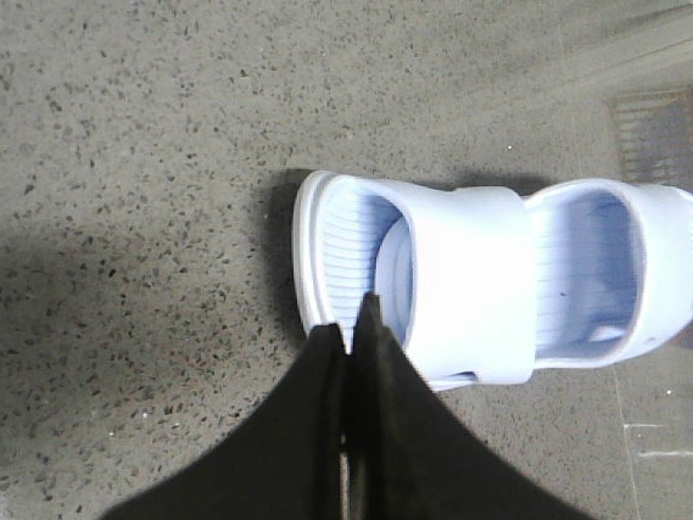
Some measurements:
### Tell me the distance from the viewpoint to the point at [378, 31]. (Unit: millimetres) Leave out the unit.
320

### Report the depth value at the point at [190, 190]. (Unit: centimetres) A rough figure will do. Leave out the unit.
22

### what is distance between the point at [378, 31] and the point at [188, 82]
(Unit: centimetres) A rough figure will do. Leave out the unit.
13

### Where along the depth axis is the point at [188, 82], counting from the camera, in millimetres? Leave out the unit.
229

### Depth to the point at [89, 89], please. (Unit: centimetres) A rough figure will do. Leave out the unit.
20

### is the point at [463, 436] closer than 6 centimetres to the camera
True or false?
false

